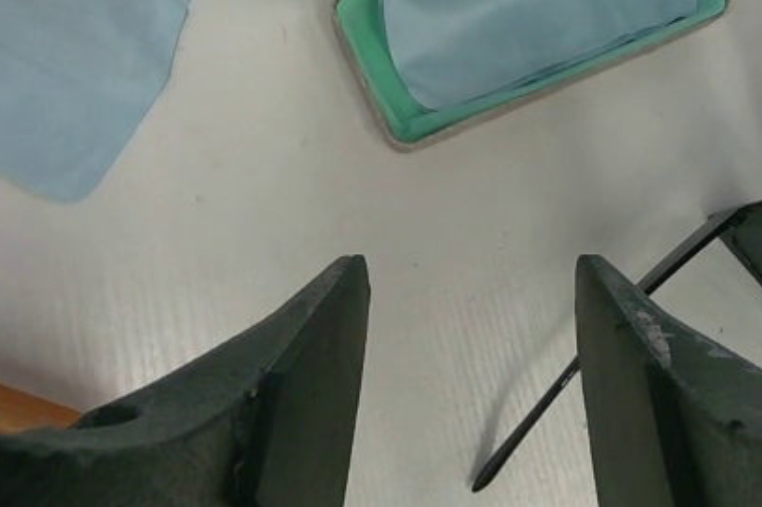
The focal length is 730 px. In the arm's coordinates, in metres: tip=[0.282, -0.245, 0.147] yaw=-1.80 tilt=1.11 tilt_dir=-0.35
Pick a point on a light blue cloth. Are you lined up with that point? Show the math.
Light blue cloth: pixel (29, 57)
Spot straight below the gripper: (391, 302)
Gap right in the image: about -0.130 m
Gap up in the image: about 0.084 m
Image right, in the arm's axes = (cos(yaw), sin(yaw)) = (cos(-1.80), sin(-1.80)) = (-0.227, -0.974)
Image up, in the arm's axes = (-sin(yaw), cos(yaw)) = (0.974, -0.227)
Move = gap right * image right + gap up * image up = -0.130 * (-0.227, -0.974) + 0.084 * (0.974, -0.227) = (0.111, 0.108) m
New position = tip + move = (0.282, -0.245) + (0.111, 0.108) = (0.393, -0.137) m
Distance to move = sqrt(0.111^2 + 0.108^2) = 0.155 m
Lined up (within 0.02 m)? 0.155 >= 0.02, so no
